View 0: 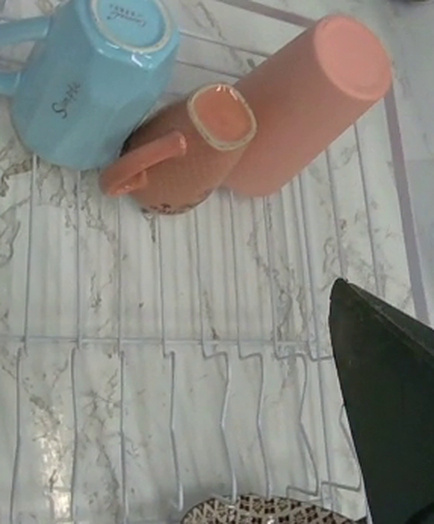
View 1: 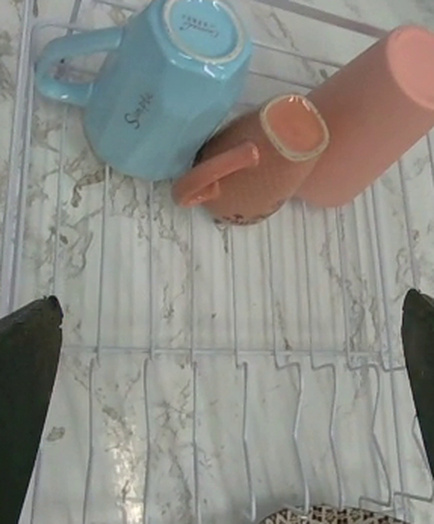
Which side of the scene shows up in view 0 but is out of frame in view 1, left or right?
right

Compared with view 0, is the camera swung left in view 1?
yes

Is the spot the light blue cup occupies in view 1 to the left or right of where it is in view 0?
right

